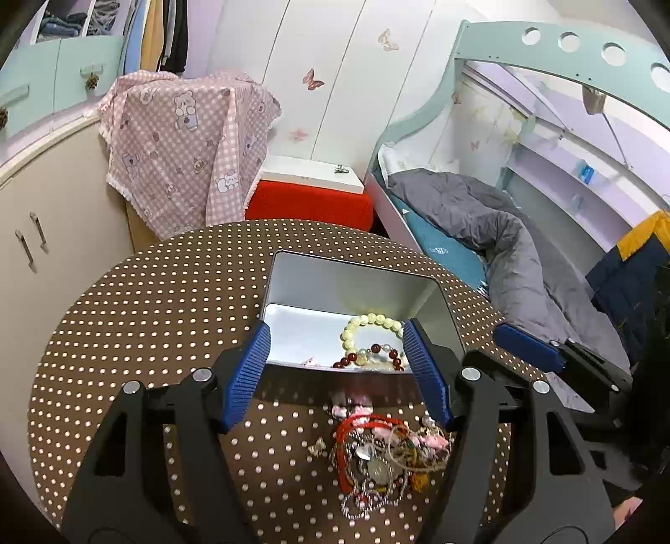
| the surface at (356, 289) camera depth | 0.219 metres. |
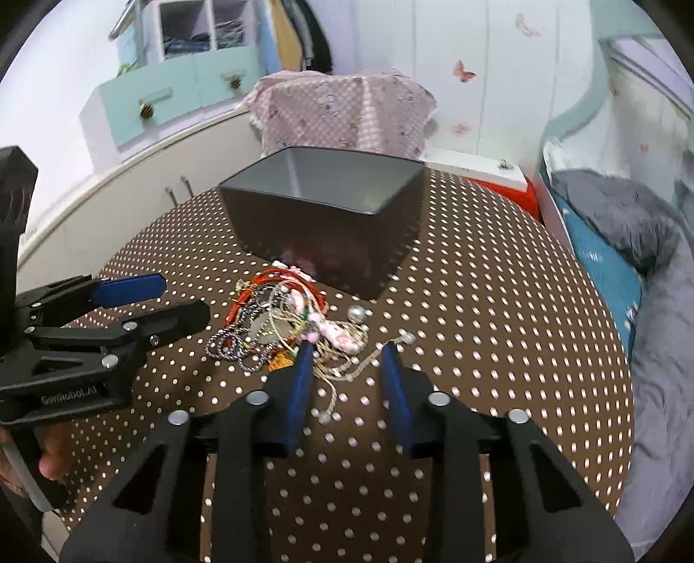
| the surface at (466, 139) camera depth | 1.235 metres. |
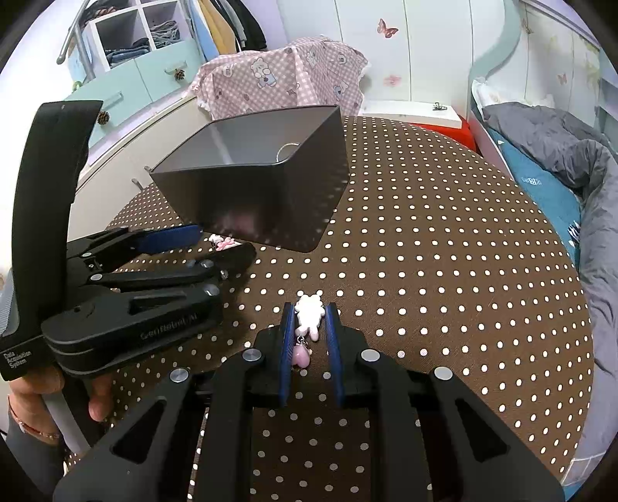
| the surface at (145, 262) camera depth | 0.191 metres. |
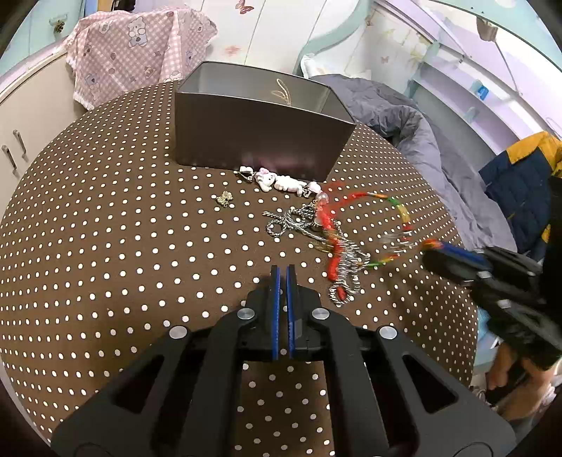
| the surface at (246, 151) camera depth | 0.166 metres. |
